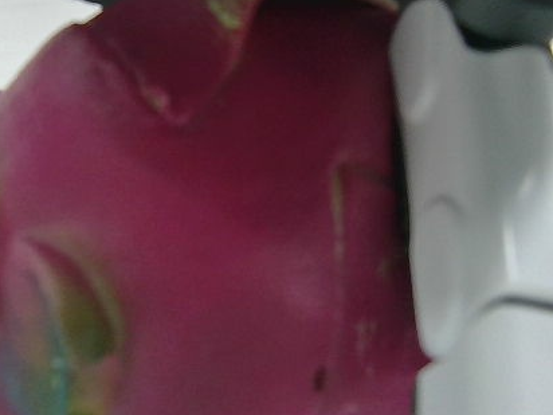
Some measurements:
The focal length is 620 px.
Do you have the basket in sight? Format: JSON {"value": false}
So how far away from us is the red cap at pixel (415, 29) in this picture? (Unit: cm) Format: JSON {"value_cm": null}
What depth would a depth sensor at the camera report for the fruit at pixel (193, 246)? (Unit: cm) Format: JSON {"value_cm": 7.5}
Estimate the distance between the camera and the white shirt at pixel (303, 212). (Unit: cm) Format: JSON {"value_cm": null}
